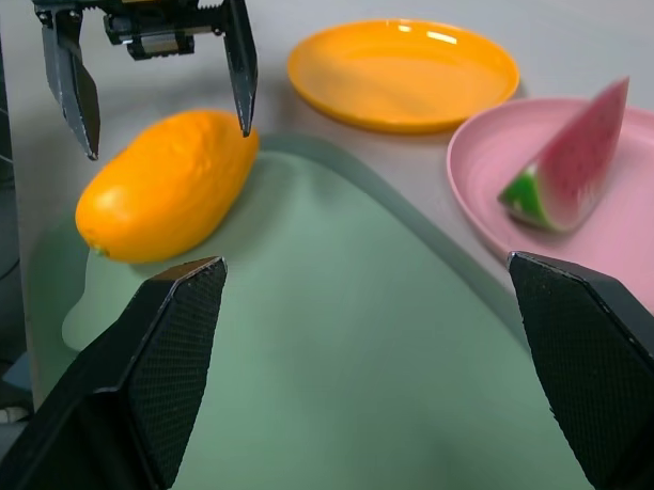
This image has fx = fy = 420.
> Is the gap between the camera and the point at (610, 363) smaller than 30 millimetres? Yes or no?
no
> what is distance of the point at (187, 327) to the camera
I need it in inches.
~3.0 inches
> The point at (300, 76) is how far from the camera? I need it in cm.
~35.8 centimetres
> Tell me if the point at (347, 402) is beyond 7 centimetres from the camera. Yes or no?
yes
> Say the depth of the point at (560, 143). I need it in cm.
~23.2 centimetres
